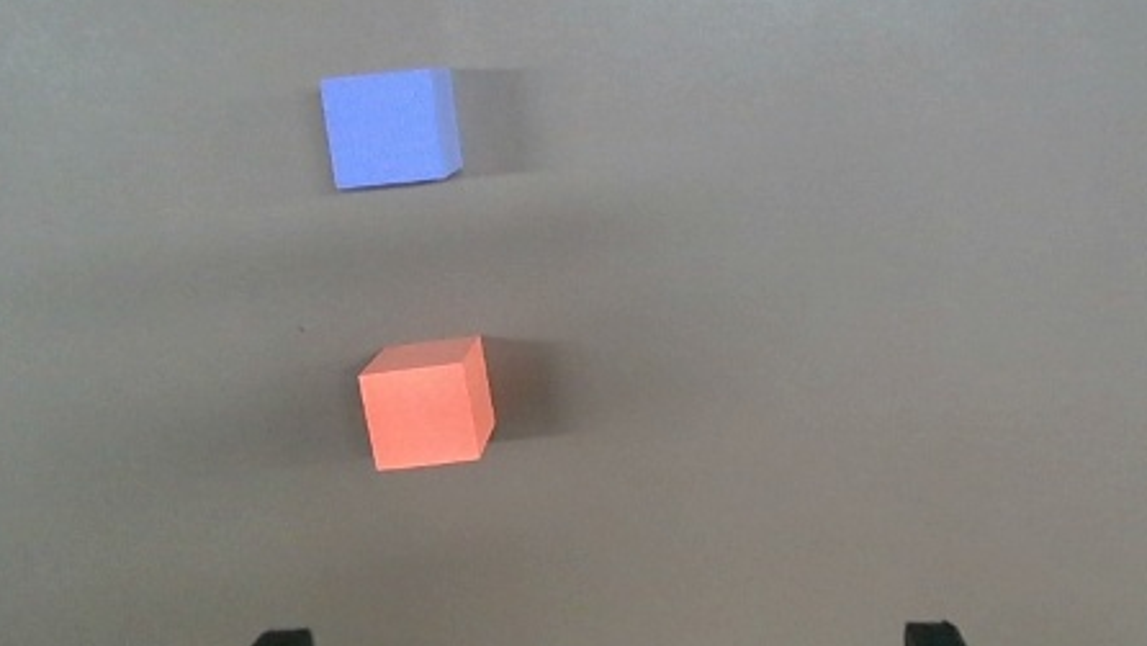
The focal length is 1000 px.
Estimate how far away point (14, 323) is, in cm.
62.0
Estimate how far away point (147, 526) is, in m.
0.653
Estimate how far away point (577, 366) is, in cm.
63.3
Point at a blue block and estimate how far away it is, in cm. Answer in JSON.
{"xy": [394, 127], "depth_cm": 54.0}
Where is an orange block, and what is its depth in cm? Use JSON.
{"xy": [428, 405], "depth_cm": 57.4}
